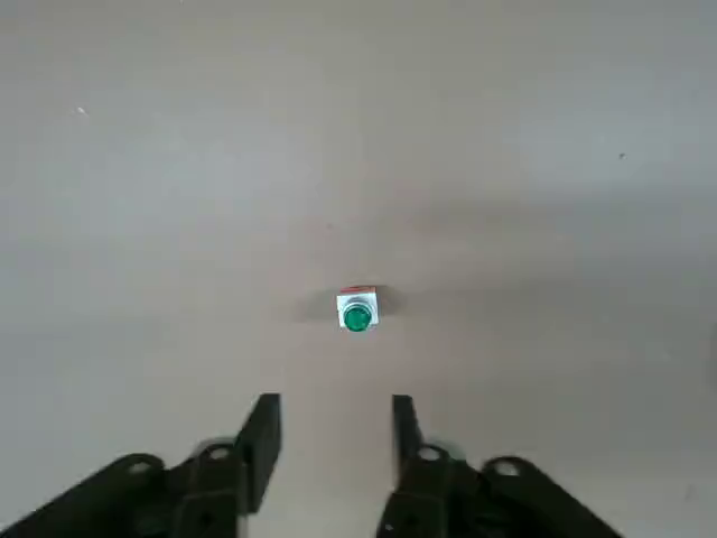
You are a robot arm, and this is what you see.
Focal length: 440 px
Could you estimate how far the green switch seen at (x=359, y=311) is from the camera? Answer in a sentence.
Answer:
As far as I can tell, the green switch seen at (x=359, y=311) is 39.0 centimeters from the camera.
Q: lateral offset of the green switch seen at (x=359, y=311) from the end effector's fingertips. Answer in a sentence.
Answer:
The arm's lateral step to align the jaws with the green switch seen at (x=359, y=311) is 0.3 centimeters right.
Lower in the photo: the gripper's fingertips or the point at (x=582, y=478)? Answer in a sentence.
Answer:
The point at (x=582, y=478) is lower in the photo.
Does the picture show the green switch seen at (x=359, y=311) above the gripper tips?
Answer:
Yes.
